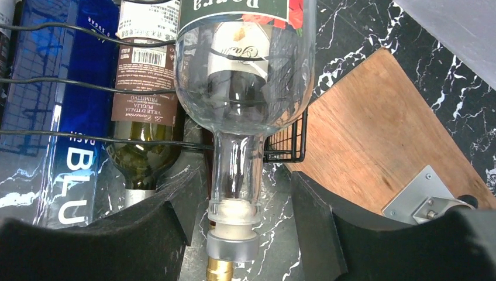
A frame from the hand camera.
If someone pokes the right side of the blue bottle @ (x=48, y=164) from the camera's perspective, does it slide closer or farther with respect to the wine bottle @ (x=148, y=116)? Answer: farther
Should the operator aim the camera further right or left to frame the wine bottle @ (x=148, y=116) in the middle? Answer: left
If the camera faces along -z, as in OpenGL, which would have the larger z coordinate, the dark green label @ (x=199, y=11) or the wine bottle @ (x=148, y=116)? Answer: the dark green label
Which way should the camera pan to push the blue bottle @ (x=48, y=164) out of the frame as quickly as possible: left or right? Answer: right
